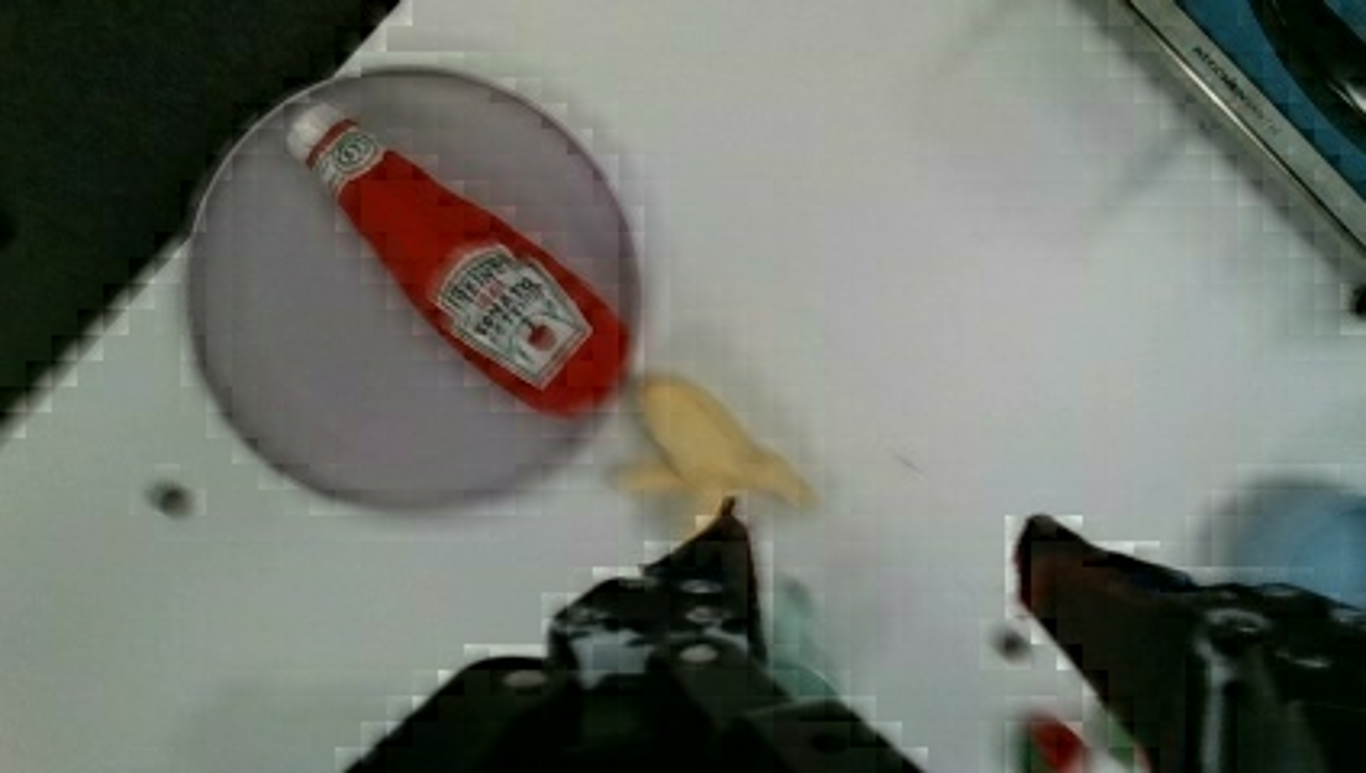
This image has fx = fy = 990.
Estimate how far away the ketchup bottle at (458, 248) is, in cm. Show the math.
Real span ≈ 5.9 cm
Opposite edges: (414, 300), (488, 214)
Span in pixels = sqrt((488 - 414)^2 + (300 - 214)^2) = 113 px
Distance from the camera = focal length * real span / span in pixels = 990 * 5.9 / 113 = 51.7 cm
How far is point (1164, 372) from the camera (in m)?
0.579
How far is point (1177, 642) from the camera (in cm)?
12.2
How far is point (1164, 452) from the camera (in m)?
0.579
